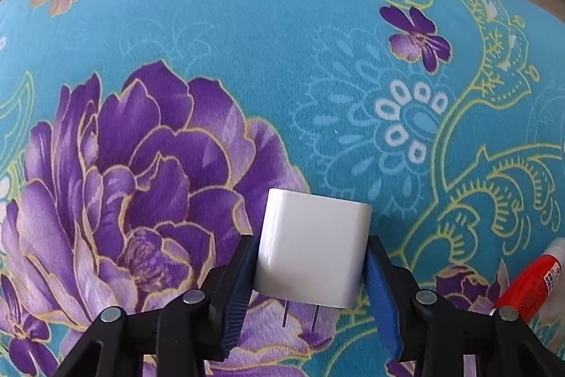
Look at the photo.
Input: If the white plug adapter is dragged toward the red bottle at column 531, row 287, which side of the white plug adapter trails, right or left?
Output: left
Input: If a spotlight sweeping sideways lit the white plug adapter first and then the red bottle at column 531, row 287, which way was it moving, right or left?
Output: right
